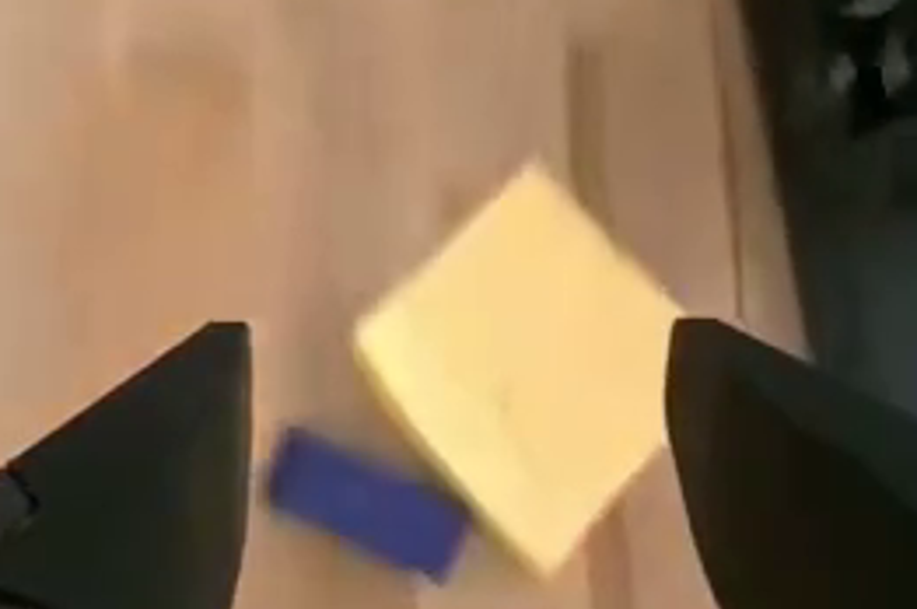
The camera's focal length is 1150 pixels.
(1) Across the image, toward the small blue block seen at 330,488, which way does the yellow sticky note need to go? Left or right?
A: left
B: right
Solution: A
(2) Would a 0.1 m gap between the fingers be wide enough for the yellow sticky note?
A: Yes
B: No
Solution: A
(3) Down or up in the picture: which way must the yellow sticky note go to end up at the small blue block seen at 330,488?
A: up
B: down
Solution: B
